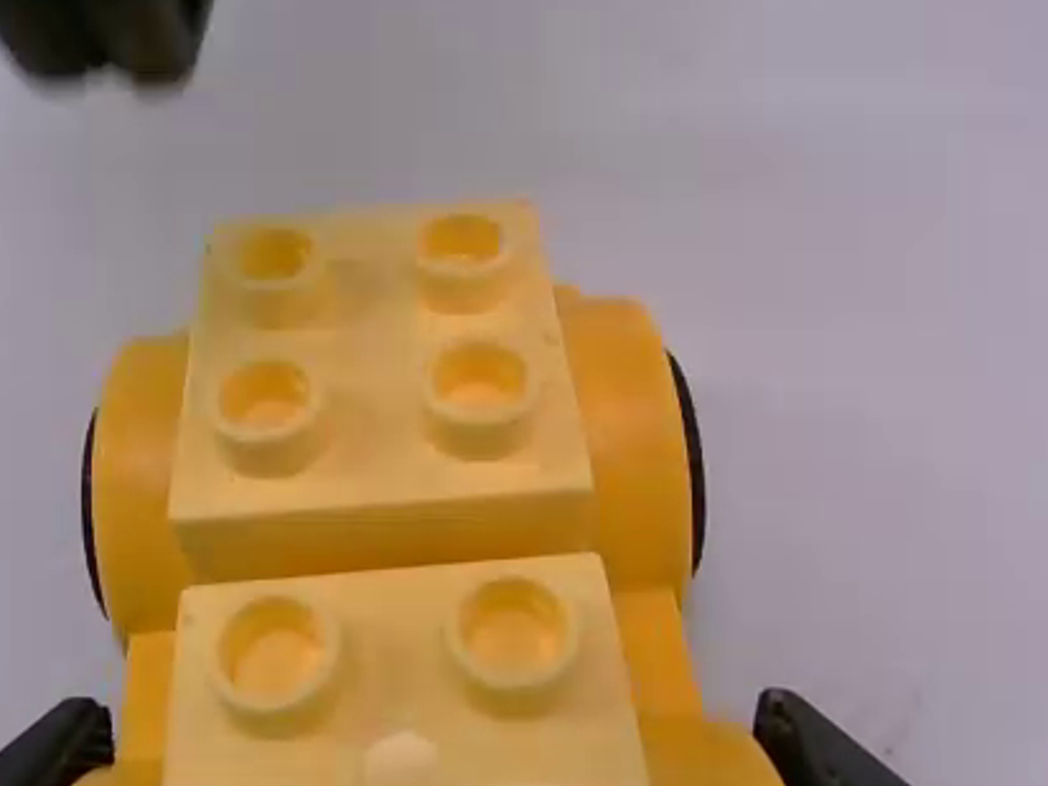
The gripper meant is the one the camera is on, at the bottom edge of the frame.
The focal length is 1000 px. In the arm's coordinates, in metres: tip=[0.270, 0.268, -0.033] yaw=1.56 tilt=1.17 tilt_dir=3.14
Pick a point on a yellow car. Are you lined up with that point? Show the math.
Yellow car: pixel (405, 761)
Where the gripper would land, going straight down: (427, 753)
Gap right in the picture ~ -0.001 m
Gap up in the picture ~ -0.012 m
Picture right, in the arm's axes = (cos(yaw), sin(yaw)) = (cos(1.56), sin(1.56)) = (0.011, 1.000)
Picture up, in the arm's axes = (-sin(yaw), cos(yaw)) = (-1.000, 0.011)
Move = gap right * picture right + gap up * picture up = -0.001 * (0.011, 1.000) + (-0.012) * (-1.000, 0.011) = (0.012, -0.001) m
Target = tip + move = (0.270, 0.268) + (0.012, -0.001) = (0.282, 0.267) m
Distance to move = sqrt(0.012**2 + (-0.001)**2) = 0.012 m
Lined up (within 0.02 m)? 0.012 < 0.02, so yes
